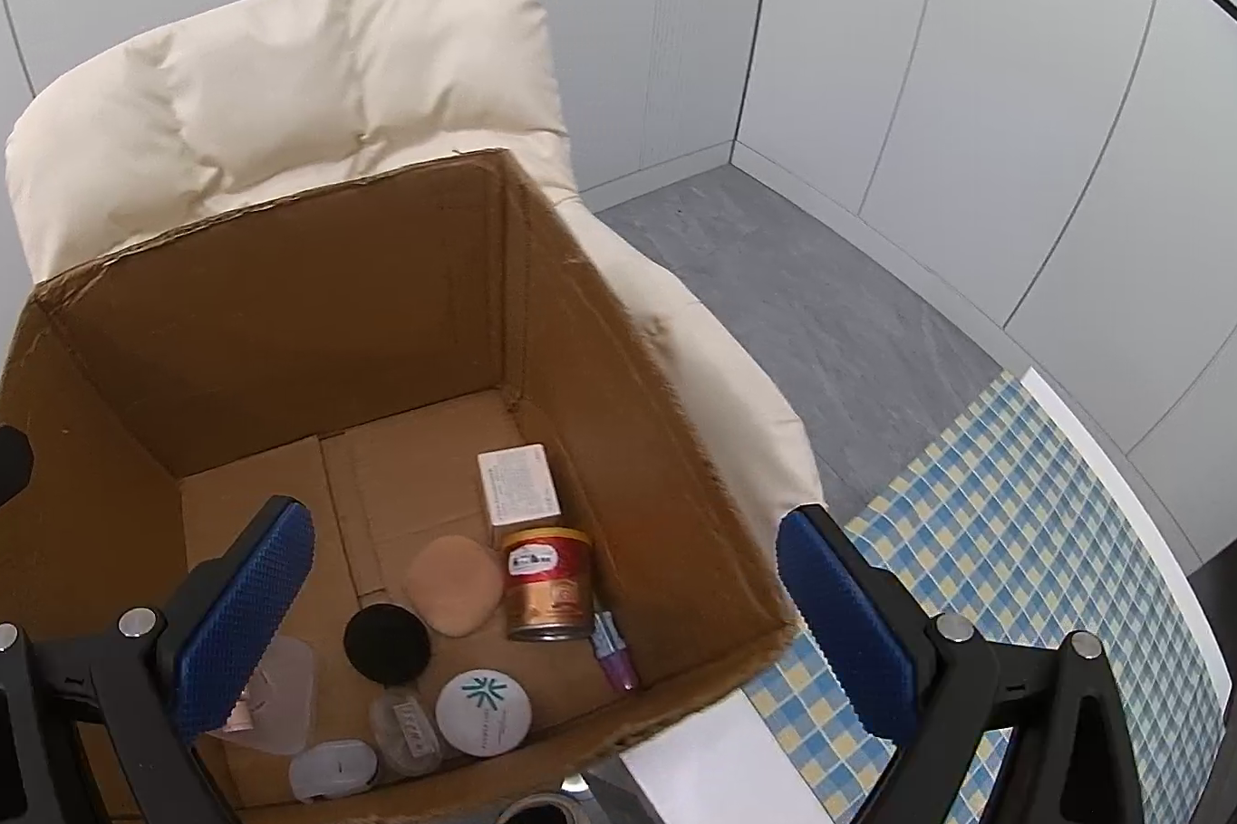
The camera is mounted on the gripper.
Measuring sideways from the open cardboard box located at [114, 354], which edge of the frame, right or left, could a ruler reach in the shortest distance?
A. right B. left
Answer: B. left
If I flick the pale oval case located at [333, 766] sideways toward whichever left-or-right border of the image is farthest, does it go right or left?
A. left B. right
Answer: B. right
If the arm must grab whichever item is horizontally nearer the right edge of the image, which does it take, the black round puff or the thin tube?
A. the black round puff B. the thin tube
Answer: B. the thin tube
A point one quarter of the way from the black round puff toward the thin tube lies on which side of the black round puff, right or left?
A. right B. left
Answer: A. right
